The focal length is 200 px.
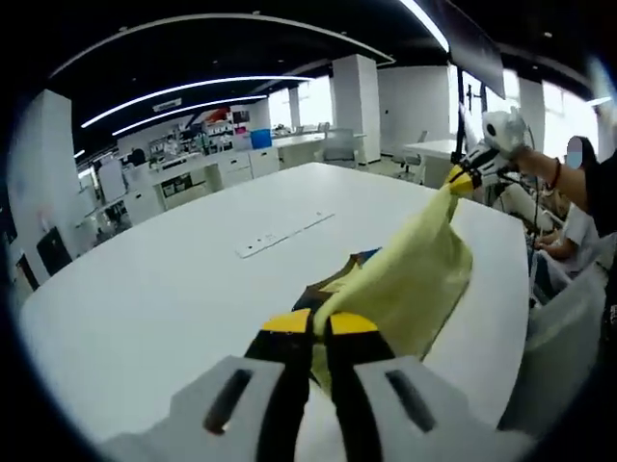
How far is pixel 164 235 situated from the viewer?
57.0 centimetres

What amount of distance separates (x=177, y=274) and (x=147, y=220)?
1.814 feet

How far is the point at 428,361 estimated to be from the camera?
201mm

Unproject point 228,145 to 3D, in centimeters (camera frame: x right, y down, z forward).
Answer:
(-258.3, -238.4, 520.1)

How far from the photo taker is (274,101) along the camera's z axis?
573.3cm

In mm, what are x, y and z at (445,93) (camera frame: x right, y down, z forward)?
(2794, -2885, 3000)

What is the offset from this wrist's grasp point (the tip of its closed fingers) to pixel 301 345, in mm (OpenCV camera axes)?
(-4, 1, -47)

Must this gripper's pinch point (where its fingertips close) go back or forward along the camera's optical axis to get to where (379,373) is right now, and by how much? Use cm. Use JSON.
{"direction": "back", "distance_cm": 6.9}

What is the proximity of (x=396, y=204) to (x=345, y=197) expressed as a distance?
0.585 feet

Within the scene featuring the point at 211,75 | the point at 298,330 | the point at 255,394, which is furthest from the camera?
the point at 211,75

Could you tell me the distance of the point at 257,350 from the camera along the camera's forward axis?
72 millimetres

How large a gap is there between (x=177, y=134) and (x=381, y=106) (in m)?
5.702

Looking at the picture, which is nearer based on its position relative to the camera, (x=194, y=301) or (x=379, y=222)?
(x=194, y=301)

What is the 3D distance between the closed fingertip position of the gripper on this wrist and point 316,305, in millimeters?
200

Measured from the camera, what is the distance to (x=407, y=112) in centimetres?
383.0

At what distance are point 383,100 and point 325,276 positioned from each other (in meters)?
5.157

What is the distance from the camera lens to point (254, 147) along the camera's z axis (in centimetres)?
240.8

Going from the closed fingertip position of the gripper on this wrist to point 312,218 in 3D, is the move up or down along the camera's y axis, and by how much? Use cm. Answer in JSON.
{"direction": "up", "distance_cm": 7.4}

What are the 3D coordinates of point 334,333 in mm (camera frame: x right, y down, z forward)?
(8, 50, 87)

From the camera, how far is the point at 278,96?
18.400 feet

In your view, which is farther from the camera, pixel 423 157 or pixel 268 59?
pixel 268 59

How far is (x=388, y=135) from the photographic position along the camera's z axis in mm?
4415

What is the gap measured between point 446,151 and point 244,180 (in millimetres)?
2336

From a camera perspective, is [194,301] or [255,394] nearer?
[255,394]

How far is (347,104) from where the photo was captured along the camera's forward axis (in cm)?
368.8

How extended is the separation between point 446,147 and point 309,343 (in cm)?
275.1

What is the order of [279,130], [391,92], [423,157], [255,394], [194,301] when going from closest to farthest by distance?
[255,394] < [194,301] < [423,157] < [391,92] < [279,130]
